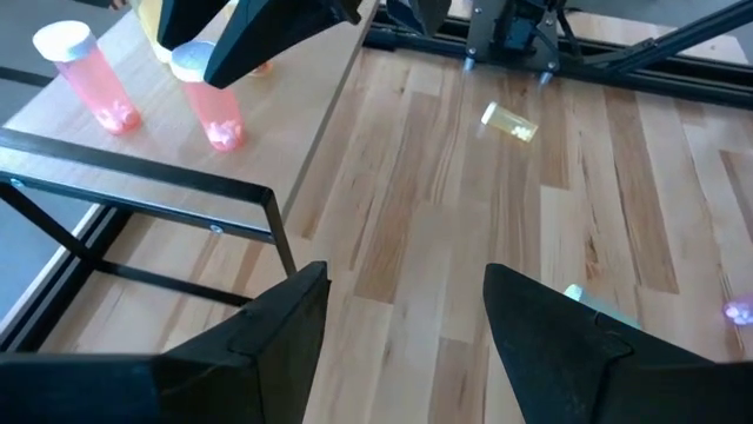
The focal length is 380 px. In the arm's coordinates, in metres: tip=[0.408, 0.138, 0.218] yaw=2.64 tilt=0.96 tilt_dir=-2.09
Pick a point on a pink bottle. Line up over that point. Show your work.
Pink bottle: at (64, 40)
Spot straight below the gripper: (384, 407)
Offset right in the picture ≈ -0.174 m
Offset up in the picture ≈ 0.139 m
Picture right, in the arm's axes = (cos(yaw), sin(yaw)) = (cos(2.64), sin(2.64)) = (-0.877, 0.481)
Picture up, in the arm's axes = (-sin(yaw), cos(yaw)) = (-0.481, -0.877)
Move = offset right × picture right + offset up × picture up = -0.174 × (-0.877, 0.481) + 0.139 × (-0.481, -0.877) = (0.086, -0.206) m
New position = tip + move = (0.408, 0.138) + (0.086, -0.206) = (0.494, -0.068) m
Length of the move = √(0.086² + (-0.206)²) = 0.223 m
Lined up already (within 0.02 m)? 0.223 ≥ 0.02, so no
